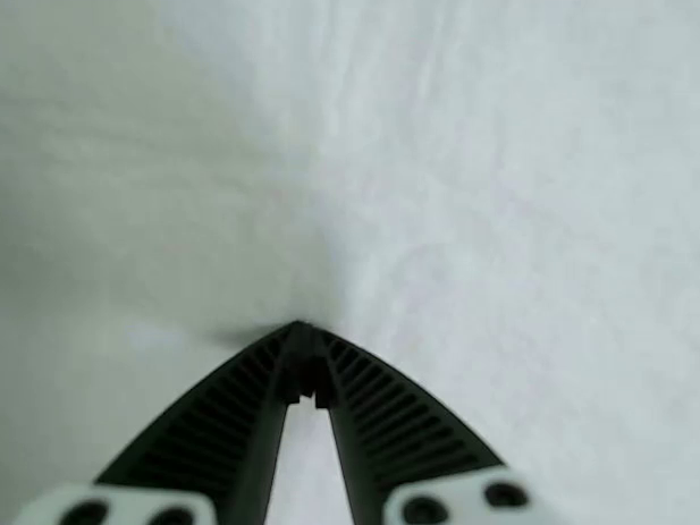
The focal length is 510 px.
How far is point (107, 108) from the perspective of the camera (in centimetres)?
11.4

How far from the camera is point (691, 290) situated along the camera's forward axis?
16.5cm

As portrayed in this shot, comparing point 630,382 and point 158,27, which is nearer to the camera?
point 158,27

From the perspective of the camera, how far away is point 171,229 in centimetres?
12.6

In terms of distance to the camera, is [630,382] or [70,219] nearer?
[70,219]

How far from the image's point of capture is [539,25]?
5.07 inches

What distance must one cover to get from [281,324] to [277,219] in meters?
0.030

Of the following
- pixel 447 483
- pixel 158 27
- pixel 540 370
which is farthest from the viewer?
pixel 540 370

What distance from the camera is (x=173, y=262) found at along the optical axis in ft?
0.422

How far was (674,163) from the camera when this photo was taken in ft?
0.484

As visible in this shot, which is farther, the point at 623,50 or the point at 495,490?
the point at 623,50

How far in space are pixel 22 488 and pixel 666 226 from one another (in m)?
0.203

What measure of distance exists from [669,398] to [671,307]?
37mm

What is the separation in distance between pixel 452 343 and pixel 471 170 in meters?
0.055

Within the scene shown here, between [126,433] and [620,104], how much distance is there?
0.163 meters

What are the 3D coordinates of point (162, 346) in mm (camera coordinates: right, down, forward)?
(-50, 22, 137)

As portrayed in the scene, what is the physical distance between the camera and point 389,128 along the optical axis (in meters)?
0.130

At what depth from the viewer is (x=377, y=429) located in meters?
0.093

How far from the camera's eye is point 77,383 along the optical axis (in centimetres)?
13.7

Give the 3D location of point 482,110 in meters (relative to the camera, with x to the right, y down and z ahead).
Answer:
(0.035, -0.040, 0.135)

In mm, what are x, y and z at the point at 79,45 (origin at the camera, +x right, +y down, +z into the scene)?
(-58, -46, 109)

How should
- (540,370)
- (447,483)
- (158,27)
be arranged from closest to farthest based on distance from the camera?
(447,483)
(158,27)
(540,370)

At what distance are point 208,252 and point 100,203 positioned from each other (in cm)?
2.7
